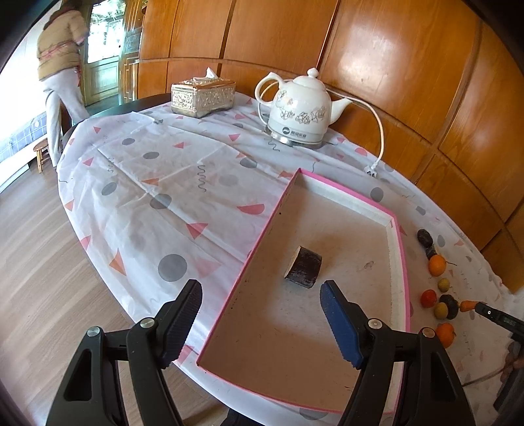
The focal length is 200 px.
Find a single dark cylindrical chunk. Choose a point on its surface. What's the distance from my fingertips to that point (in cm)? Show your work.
Where the fingertips would meet: at (260, 279), depth: about 13.1 cm
Single dark cylindrical chunk: at (304, 267), depth: about 18.3 cm
Forward = object depth - fingertip depth = 18.3 - 13.1 = 5.2 cm
Right of the fingertips: about 4.1 cm
Down from the fingertips: about 0.3 cm
Straight-line distance = sqrt(forward^2 + right^2 + down^2) = sqrt(5.2^2 + 4.1^2 + 0.3^2) = 6.6 cm
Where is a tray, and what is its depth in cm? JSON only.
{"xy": [401, 256], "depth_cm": 23.1}
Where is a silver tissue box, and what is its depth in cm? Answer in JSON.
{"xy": [203, 97], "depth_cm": 44.8}
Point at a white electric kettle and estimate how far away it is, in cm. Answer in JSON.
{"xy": [301, 108], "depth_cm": 38.5}
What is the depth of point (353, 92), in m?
0.42
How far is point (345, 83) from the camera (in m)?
0.42
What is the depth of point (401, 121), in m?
0.39
